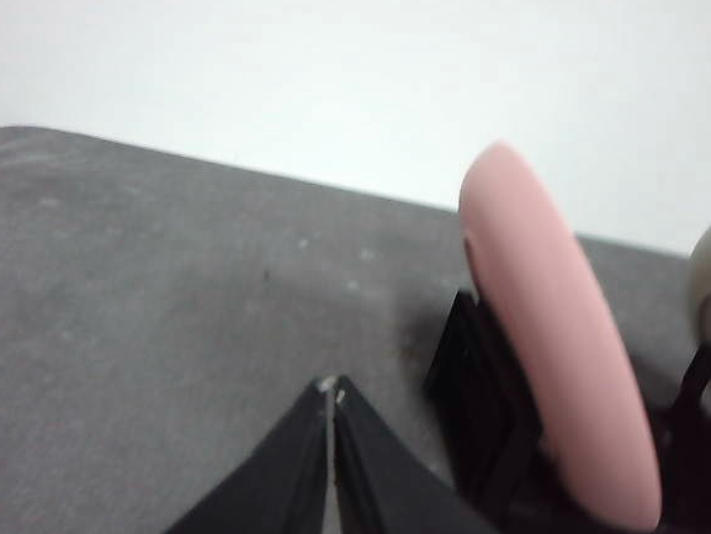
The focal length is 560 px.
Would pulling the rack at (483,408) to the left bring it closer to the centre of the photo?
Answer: Yes.
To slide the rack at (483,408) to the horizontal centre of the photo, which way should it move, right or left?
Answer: Left.
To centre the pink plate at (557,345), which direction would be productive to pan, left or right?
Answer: Right.
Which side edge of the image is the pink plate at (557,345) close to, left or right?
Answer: Right.
